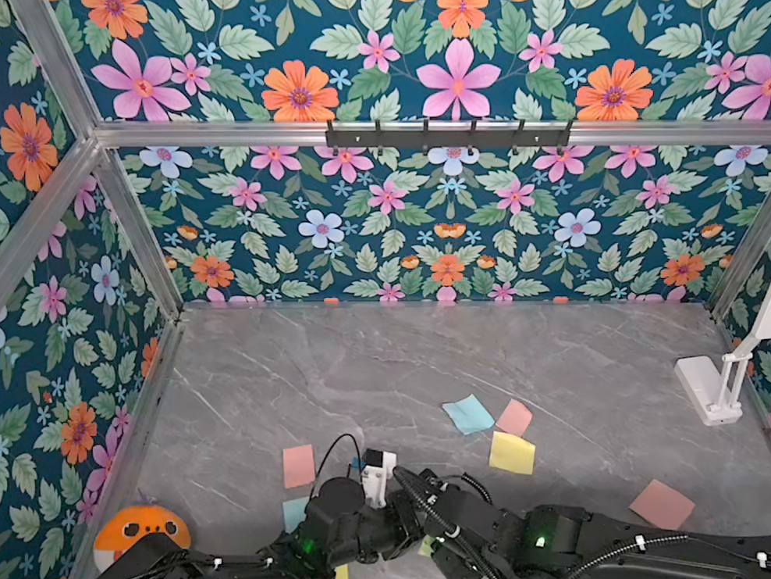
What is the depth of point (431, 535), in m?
0.602
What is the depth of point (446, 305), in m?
1.244
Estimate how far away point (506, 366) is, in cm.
112.6
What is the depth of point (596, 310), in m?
1.230
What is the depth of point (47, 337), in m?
0.878
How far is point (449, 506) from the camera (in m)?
0.605
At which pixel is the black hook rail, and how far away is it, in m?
(379, 137), 0.936 m
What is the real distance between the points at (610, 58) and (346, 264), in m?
0.601
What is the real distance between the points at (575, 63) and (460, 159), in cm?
23.7
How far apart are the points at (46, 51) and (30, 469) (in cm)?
61.0
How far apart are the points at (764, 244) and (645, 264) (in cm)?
21.5
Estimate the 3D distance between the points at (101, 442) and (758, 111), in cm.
126.2
